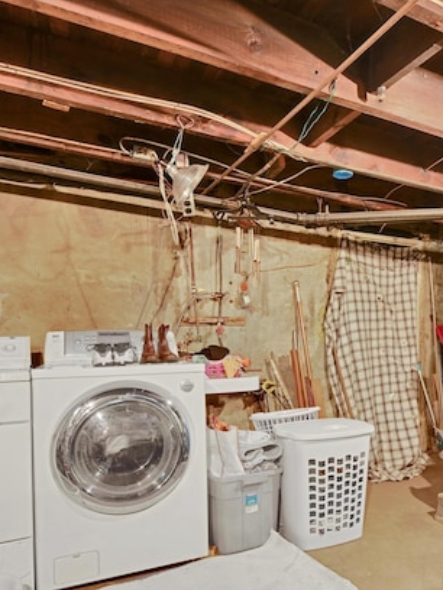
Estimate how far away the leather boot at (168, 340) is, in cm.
226.2
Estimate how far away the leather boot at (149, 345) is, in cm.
219.3
